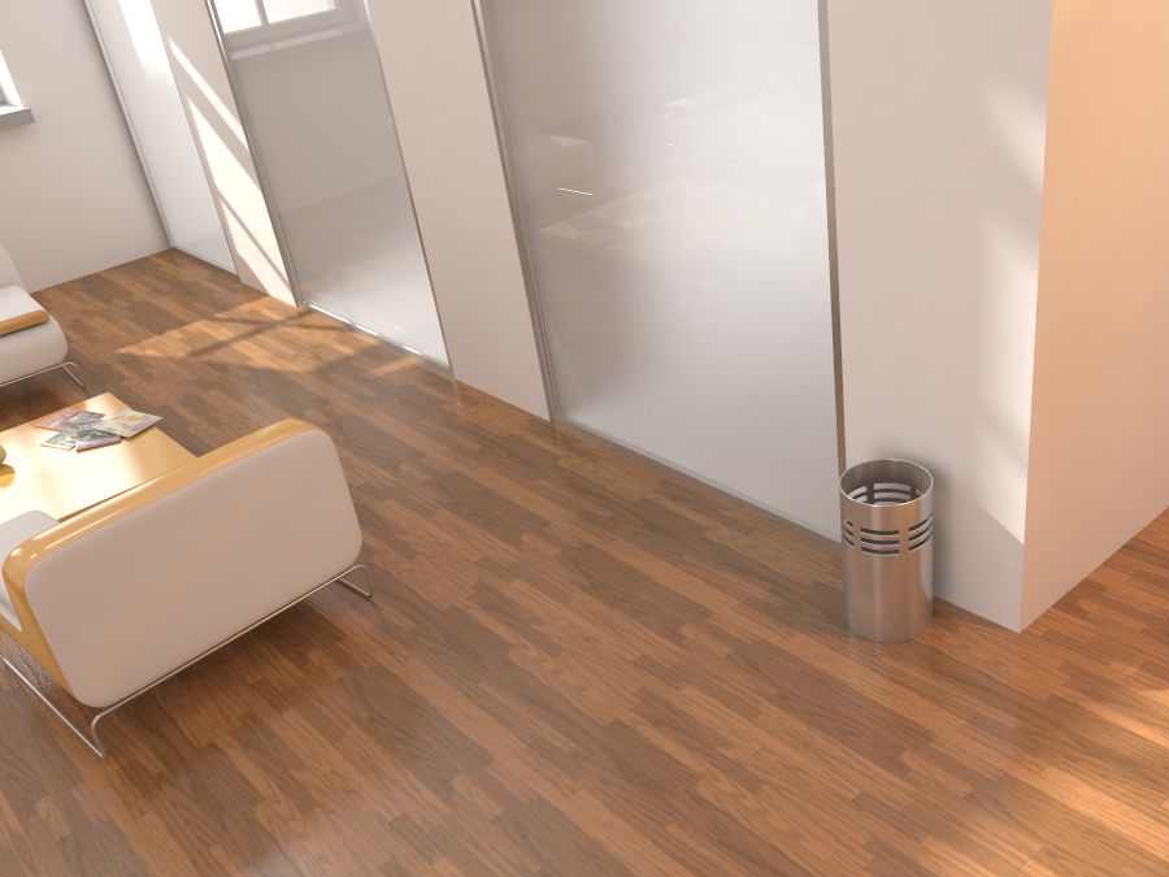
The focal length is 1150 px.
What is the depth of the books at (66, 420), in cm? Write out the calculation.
Edges: (37, 422), (105, 414)
Real span: about 28.6 cm
Span in pixels = sqrt((105 - 37)^2 + (422 - 414)^2) = 68 px
Distance = focal length * real span / span in pixels = 1150 * 28.6 / 68 = 483.7 cm
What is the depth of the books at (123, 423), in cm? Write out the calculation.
Edges: (93, 427), (161, 418)
Real span: about 27.9 cm
Span in pixels = sqrt((161 - 93)^2 + (427 - 418)^2) = 69 px
Distance = focal length * real span / span in pixels = 1150 * 27.9 / 69 = 465.0 cm
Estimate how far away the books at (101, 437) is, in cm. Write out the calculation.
Edges: (75, 447), (120, 437)
Real span: about 18.7 cm
Span in pixels = sqrt((120 - 75)^2 + (447 - 437)^2) = 46 px
Distance = focal length * real span / span in pixels = 1150 * 18.7 / 46 = 467.5 cm
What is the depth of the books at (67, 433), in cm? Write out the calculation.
Edges: (43, 446), (96, 421)
Real span: about 23.9 cm
Span in pixels = sqrt((96 - 43)^2 + (446 - 421)^2) = 59 px
Distance = focal length * real span / span in pixels = 1150 * 23.9 / 59 = 465.8 cm
